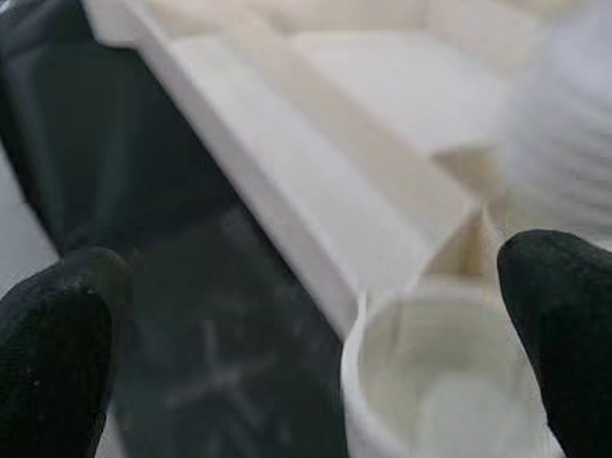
The round empty leg socket located at (447, 429) is at a depth of fourteen centimetres.
The spot at (57, 179) is at a depth of twenty-seven centimetres.
The spot at (228, 404) is at a depth of eighteen centimetres.
The spot at (109, 352) is at a depth of nine centimetres.
The spot at (563, 371) is at a depth of eight centimetres.
The spot at (397, 281) is at a depth of eighteen centimetres.
The camera's distance to the spot at (71, 448) comes out to seven centimetres.
The estimated distance from the spot at (109, 352) to the round empty leg socket located at (447, 429) is eight centimetres.
